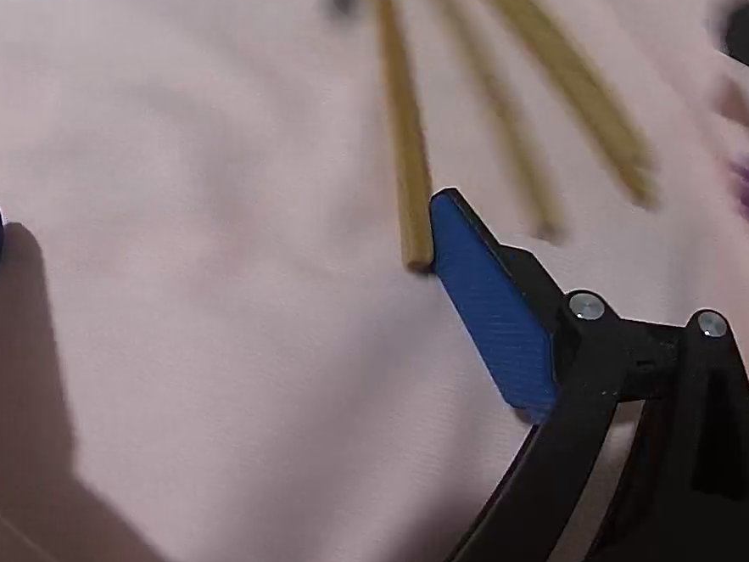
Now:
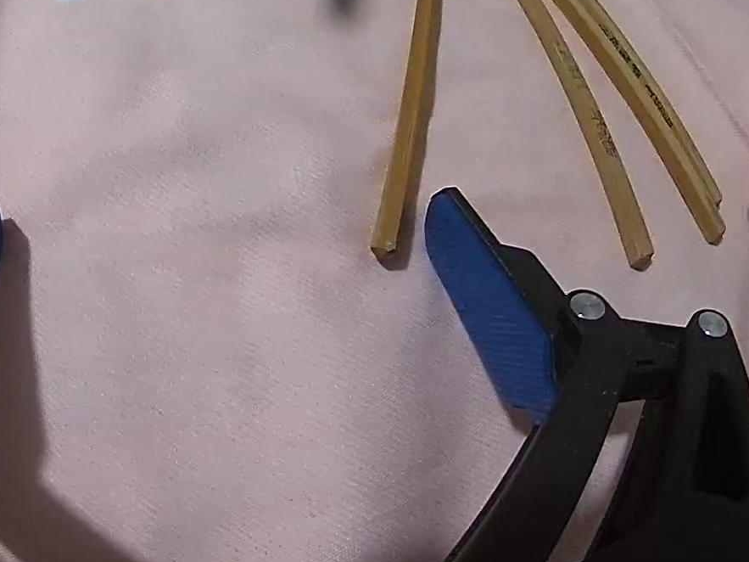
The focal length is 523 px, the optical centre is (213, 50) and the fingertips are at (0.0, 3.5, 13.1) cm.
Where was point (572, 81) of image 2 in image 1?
[481, 48]
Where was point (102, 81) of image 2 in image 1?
out of view
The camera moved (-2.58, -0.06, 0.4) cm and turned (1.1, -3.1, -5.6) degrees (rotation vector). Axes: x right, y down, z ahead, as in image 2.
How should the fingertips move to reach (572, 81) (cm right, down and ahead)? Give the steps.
Match in image 1: (481, 48)
Lens distortion: too large to triangulate
Estimated depth: about 13.7 cm
Right of the camera: about 11.3 cm
Down from the camera: about 1.0 cm
Offset = (right, down, depth) - fingertips = (11.3, 1.0, 13.7) - (0.0, 3.5, 13.1) = (11.3, -2.5, 0.6) cm
Between the fingers? no
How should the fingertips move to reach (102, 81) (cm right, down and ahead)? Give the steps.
Match in image 1: out of view, so can't triangulate
Estimated depth: about 14.2 cm
Right of the camera = (x - centre x) * depth / focal length = (102 - 213) * 14.2 / 523 = -3.0 cm
Down from the camera = (y - centre y) * depth / focal length = (81 - 50) * 14.2 / 523 = 0.8 cm
Offset = (right, down, depth) - fingertips = (-3.0, 0.8, 14.2) - (0.0, 3.5, 13.1) = (-3.0, -2.7, 1.1) cm
Between the fingers? no
